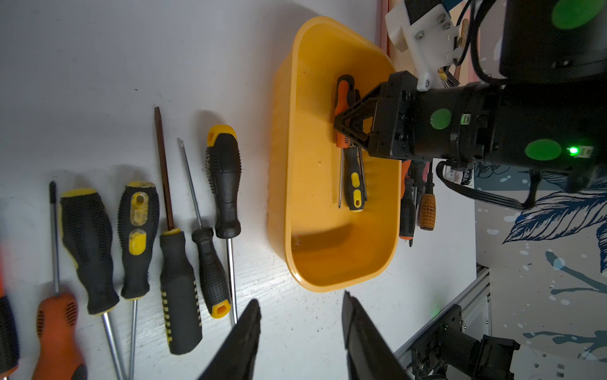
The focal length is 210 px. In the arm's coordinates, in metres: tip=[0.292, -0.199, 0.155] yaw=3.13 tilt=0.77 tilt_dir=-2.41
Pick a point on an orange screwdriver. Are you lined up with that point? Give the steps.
Orange screwdriver: pixel (60, 364)
Where the gripper would land, going straight down: (220, 244)
Gap right in the picture ≈ -0.103 m
Gap up in the picture ≈ -0.056 m
Picture right, in the arm's axes = (cos(yaw), sin(yaw)) = (cos(3.13), sin(3.13)) = (-1.000, 0.012)
Picture up, in the arm's axes = (-sin(yaw), cos(yaw)) = (-0.012, -1.000)
Move = gap right × picture right + gap up × picture up = -0.103 × (-1.000, 0.012) + (-0.056) × (-0.012, -1.000) = (0.104, 0.055) m
Target = tip + move = (0.292, -0.199) + (0.104, 0.055) = (0.396, -0.144) m
Distance to move = √(0.104² + 0.055²) = 0.118 m
Lined up (within 0.02 m)? 0.118 ≥ 0.02, so no
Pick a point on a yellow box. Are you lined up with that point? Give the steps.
Yellow box: pixel (336, 246)
Where the gripper would land, going straight down: (220, 244)
Gap right in the picture ≈ 0.148 m
Gap up in the picture ≈ -0.022 m
Picture right, in the arm's axes = (cos(yaw), sin(yaw)) = (cos(3.13), sin(3.13)) = (-1.000, 0.012)
Picture up, in the arm's axes = (-sin(yaw), cos(yaw)) = (-0.012, -1.000)
Move = gap right × picture right + gap up × picture up = 0.148 × (-1.000, 0.012) + (-0.022) × (-0.012, -1.000) = (-0.148, 0.024) m
Target = tip + move = (0.292, -0.199) + (-0.148, 0.024) = (0.144, -0.175) m
Distance to move = √((-0.148)² + 0.024²) = 0.150 m
Lined up (within 0.02 m)? 0.150 ≥ 0.02, so no
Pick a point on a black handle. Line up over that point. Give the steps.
Black handle: pixel (178, 281)
Where the gripper would land, going straight down: (220, 244)
Gap right in the picture ≈ -0.038 m
Gap up in the picture ≈ -0.018 m
Picture right, in the arm's axes = (cos(yaw), sin(yaw)) = (cos(3.13), sin(3.13)) = (-1.000, 0.012)
Picture up, in the arm's axes = (-sin(yaw), cos(yaw)) = (-0.012, -1.000)
Move = gap right × picture right + gap up × picture up = -0.038 × (-1.000, 0.012) + (-0.018) × (-0.012, -1.000) = (0.038, 0.018) m
Target = tip + move = (0.292, -0.199) + (0.038, 0.018) = (0.330, -0.181) m
Distance to move = √(0.038² + 0.018²) = 0.042 m
Already lined up (within 0.02 m)? 0.042 ≥ 0.02, so no
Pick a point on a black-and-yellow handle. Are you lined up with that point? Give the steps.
Black-and-yellow handle: pixel (140, 203)
Where the gripper would land, going straight down: (220, 244)
Gap right in the picture ≈ -0.062 m
Gap up in the picture ≈ 0.040 m
Picture right, in the arm's axes = (cos(yaw), sin(yaw)) = (cos(3.13), sin(3.13)) = (-1.000, 0.012)
Picture up, in the arm's axes = (-sin(yaw), cos(yaw)) = (-0.012, -1.000)
Move = gap right × picture right + gap up × picture up = -0.062 × (-1.000, 0.012) + 0.040 × (-0.012, -1.000) = (0.062, -0.041) m
Target = tip + move = (0.292, -0.199) + (0.062, -0.041) = (0.354, -0.240) m
Distance to move = √(0.062² + (-0.041)²) = 0.074 m
Lined up (within 0.02 m)? 0.074 ≥ 0.02, so no
